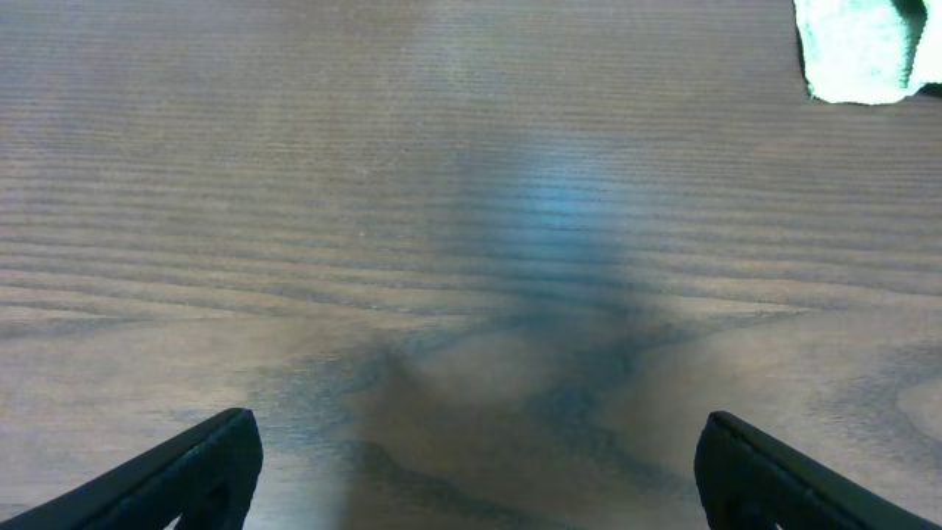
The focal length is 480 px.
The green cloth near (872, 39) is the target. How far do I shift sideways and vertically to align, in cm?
20.9 cm to the right, then 7.0 cm up.
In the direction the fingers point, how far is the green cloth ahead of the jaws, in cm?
About 20.5 cm.
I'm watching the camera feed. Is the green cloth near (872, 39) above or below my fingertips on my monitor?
Above.
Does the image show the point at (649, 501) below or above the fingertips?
Below.
